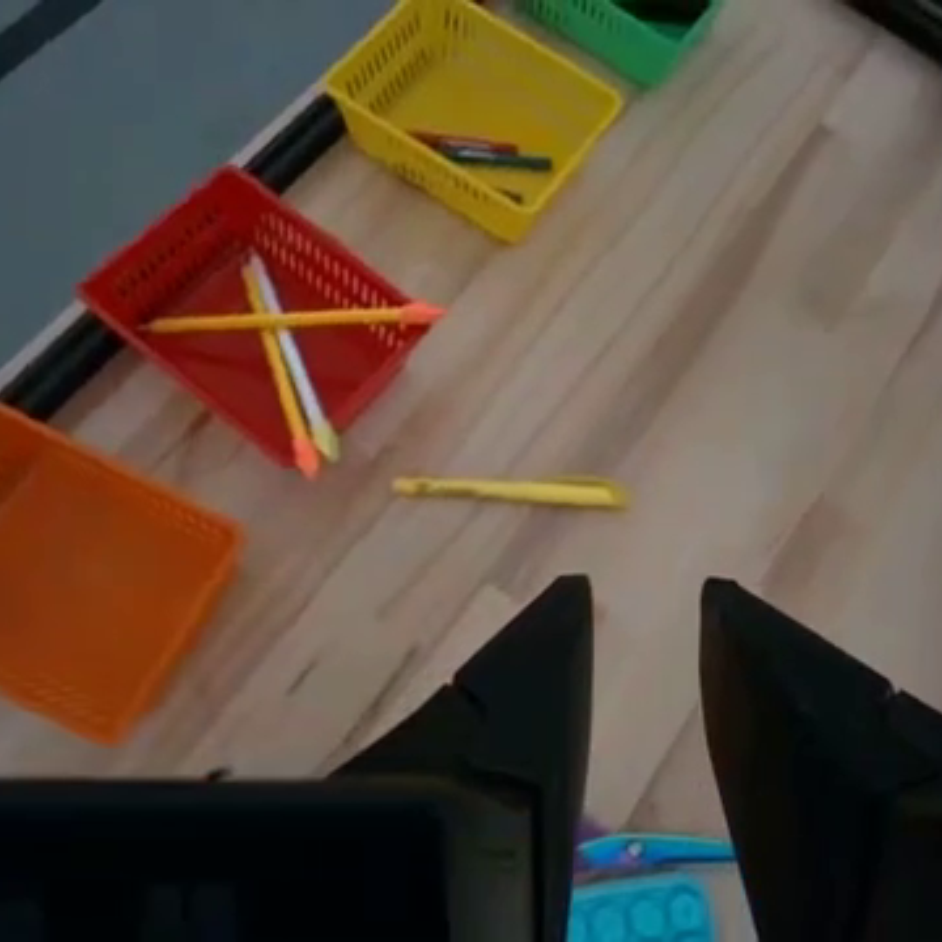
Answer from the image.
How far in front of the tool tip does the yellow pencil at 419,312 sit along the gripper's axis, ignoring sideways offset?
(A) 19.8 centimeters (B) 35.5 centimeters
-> (B) 35.5 centimeters
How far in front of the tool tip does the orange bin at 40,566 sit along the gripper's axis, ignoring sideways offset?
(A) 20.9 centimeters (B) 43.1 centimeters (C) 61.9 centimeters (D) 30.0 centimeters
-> (D) 30.0 centimeters
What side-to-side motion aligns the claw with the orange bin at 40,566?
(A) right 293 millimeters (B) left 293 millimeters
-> (B) left 293 millimeters
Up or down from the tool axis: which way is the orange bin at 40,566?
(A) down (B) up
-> (A) down
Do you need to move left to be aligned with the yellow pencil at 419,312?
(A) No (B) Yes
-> (B) Yes
